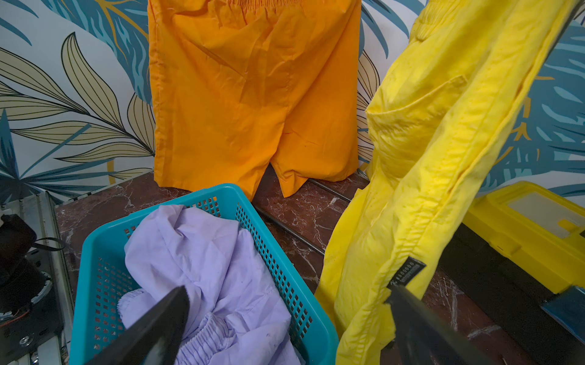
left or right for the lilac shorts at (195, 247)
From what I can see, left.

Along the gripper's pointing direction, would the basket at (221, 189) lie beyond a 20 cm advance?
Yep

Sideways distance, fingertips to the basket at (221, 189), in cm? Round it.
14 cm left to line up with the basket at (221, 189).

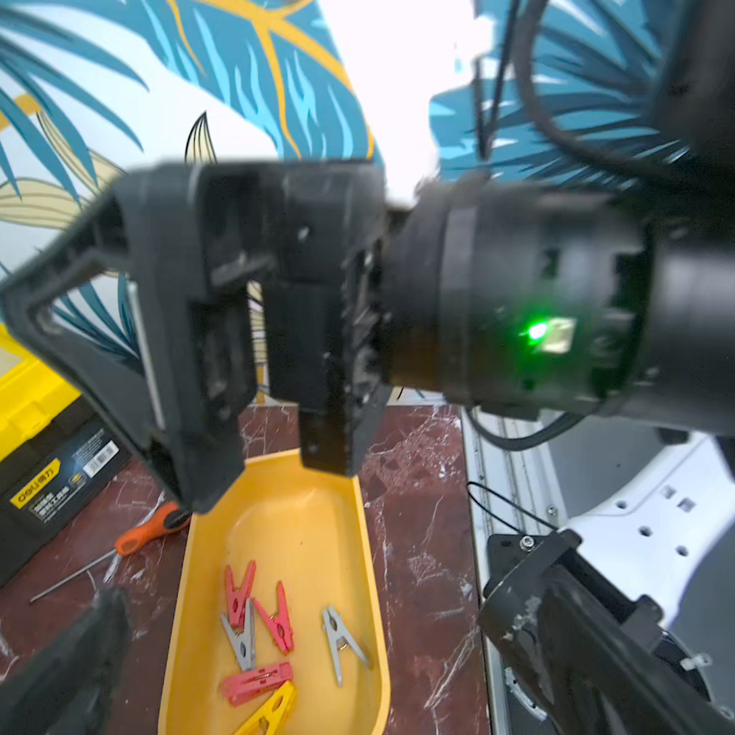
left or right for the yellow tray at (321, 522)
From what I can see, left.

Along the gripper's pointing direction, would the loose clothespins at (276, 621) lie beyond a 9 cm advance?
Yep

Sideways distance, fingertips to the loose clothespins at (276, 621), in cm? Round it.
5 cm left to line up with the loose clothespins at (276, 621).

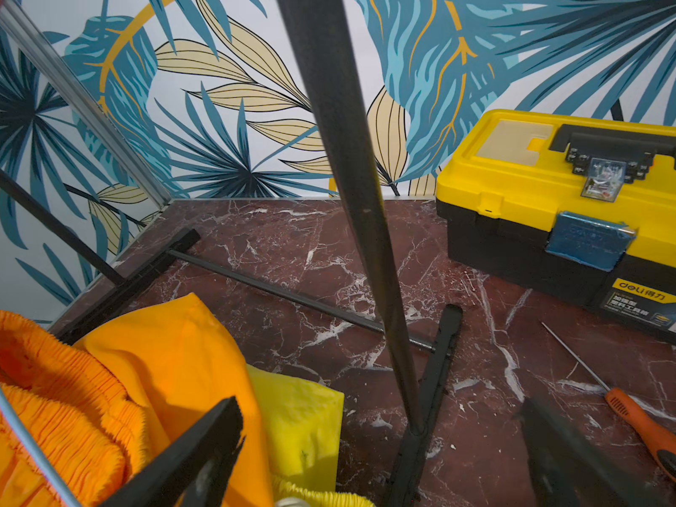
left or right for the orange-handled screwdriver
From what I can see, right.

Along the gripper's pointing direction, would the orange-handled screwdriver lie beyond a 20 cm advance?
Nope

